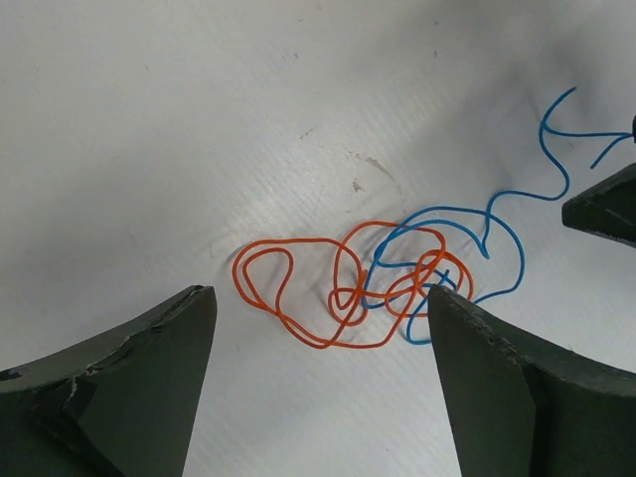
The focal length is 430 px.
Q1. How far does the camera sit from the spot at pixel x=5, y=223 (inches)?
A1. 7.1 inches.

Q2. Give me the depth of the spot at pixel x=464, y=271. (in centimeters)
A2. 24.1 centimeters.

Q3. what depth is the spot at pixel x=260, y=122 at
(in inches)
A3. 8.3 inches.

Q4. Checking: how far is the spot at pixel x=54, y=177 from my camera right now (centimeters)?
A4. 18.6 centimeters.

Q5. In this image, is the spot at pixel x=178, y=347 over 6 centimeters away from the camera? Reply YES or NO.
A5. YES.

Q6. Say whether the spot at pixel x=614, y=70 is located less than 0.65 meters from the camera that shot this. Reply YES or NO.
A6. YES.

